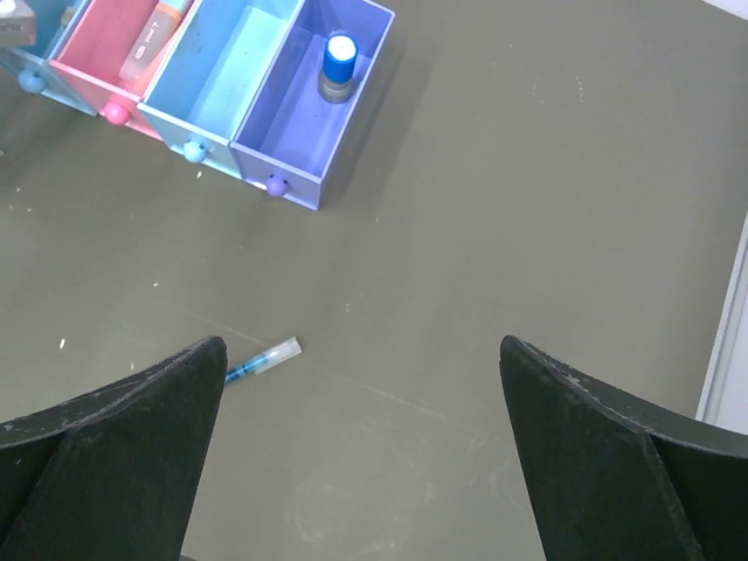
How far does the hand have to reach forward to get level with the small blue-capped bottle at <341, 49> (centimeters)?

Close to 31.1 centimeters.

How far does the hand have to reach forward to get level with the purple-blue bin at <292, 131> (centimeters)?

Close to 30.5 centimeters.

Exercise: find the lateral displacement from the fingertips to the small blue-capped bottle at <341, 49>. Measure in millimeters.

From here, 22 millimeters left.

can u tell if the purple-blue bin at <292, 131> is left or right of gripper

Left for the purple-blue bin at <292, 131>.

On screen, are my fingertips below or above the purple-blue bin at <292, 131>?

The fingertips appear below the purple-blue bin at <292, 131> in the picture.

